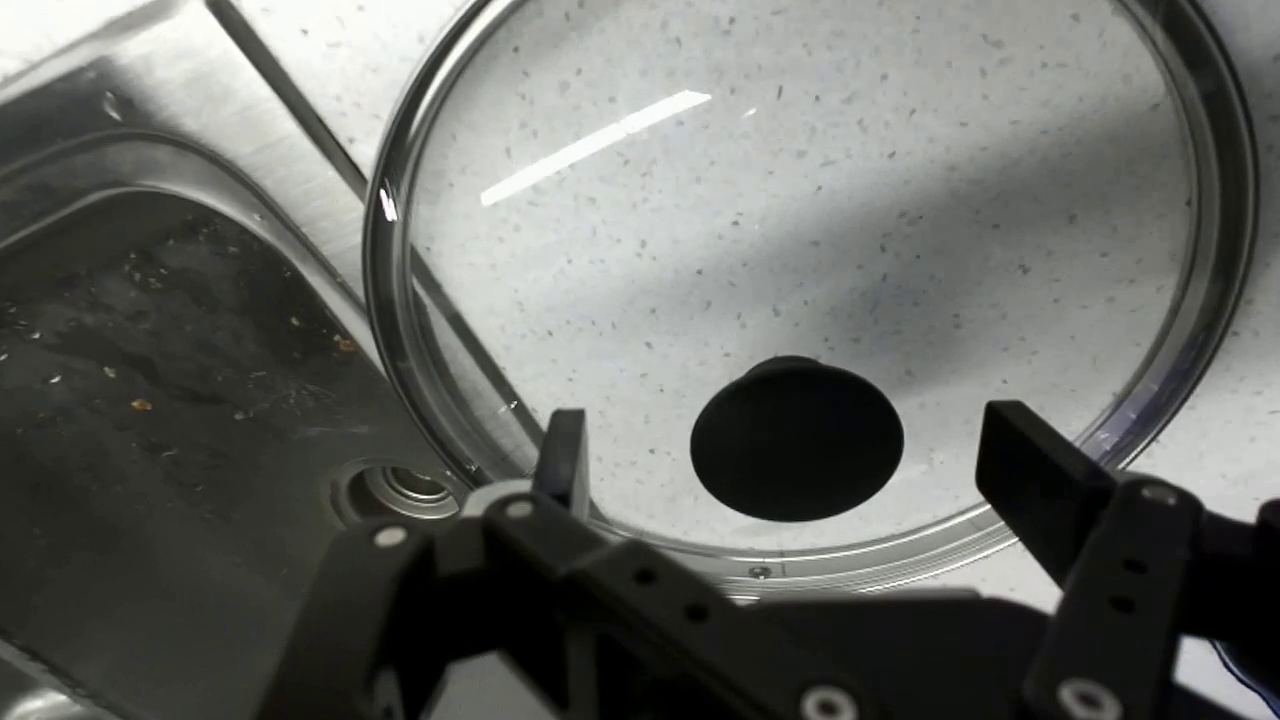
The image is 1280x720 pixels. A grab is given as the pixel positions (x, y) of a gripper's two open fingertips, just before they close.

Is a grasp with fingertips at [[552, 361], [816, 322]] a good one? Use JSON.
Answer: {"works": false, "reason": "finger_hits_object"}

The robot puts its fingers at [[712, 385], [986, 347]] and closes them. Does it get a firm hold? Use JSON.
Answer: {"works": false, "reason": "finger_hits_object"}

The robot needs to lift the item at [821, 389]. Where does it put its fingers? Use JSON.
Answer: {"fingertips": [[659, 398], [924, 369]]}

